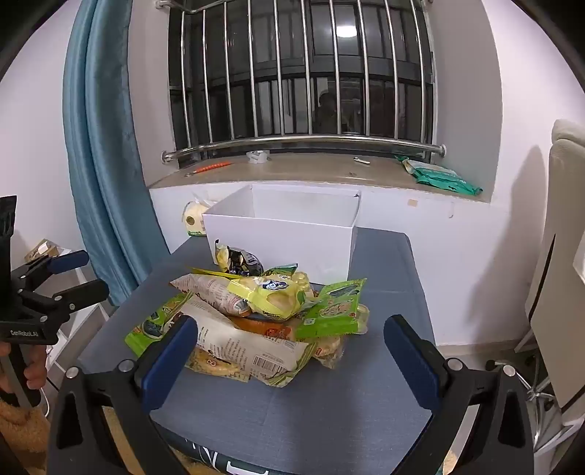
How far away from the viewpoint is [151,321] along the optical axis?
0.31 metres

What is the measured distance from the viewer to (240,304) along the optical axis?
291 mm

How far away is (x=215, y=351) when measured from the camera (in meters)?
0.22

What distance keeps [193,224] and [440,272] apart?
769 mm

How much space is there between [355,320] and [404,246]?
0.34 metres

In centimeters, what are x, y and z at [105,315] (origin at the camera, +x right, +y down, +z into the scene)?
(-88.7, 30.8, 78.7)

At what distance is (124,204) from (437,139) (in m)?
1.33

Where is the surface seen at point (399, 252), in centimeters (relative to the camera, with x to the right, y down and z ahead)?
(25.6, 0.0, 47.7)

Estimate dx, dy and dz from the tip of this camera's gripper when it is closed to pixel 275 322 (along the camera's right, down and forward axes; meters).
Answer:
(-0.020, 0.062, 0.177)

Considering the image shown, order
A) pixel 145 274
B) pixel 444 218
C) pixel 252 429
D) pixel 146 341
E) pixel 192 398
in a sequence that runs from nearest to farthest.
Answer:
pixel 252 429, pixel 192 398, pixel 146 341, pixel 444 218, pixel 145 274

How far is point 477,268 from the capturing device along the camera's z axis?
573 mm

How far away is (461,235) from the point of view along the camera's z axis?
1.758 ft

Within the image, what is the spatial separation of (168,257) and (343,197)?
451 mm

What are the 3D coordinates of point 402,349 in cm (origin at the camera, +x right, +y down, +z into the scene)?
(5.0, 4.2, 8.3)

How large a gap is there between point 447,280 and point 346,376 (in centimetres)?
60.3

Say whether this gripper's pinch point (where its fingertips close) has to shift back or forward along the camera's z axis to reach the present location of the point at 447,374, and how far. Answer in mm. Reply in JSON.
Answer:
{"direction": "back", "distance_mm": 72}

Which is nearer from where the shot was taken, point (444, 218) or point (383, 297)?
point (383, 297)

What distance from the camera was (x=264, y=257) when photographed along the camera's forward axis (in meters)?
0.41

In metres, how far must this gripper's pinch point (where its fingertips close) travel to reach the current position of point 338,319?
0.15

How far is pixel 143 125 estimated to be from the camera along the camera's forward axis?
66.1 cm

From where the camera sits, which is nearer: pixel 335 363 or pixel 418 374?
pixel 418 374

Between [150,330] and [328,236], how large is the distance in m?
0.32

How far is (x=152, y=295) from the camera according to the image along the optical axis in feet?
1.28

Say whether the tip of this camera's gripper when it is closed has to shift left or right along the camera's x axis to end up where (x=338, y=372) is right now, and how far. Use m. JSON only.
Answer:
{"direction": "right", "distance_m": 0.063}

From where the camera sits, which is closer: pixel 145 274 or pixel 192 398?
pixel 192 398

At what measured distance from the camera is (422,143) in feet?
2.57

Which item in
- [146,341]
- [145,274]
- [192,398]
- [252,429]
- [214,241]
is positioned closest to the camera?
[252,429]
